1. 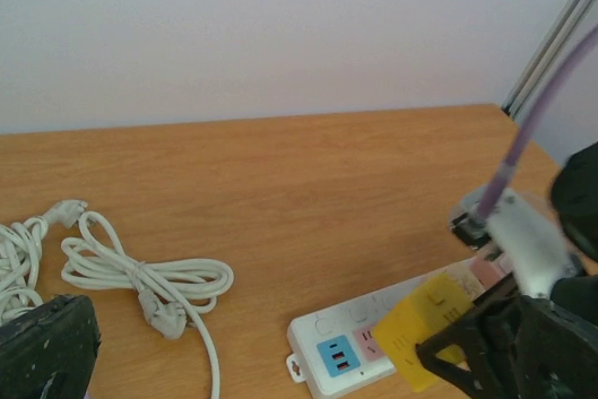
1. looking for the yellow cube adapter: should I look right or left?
right
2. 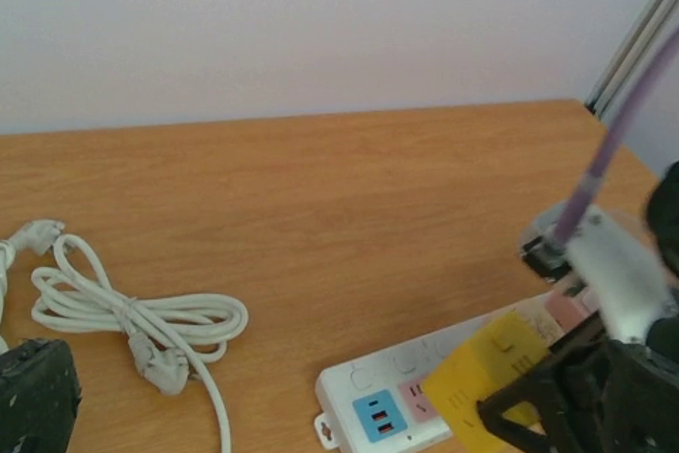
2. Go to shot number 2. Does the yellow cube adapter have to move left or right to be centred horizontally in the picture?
left
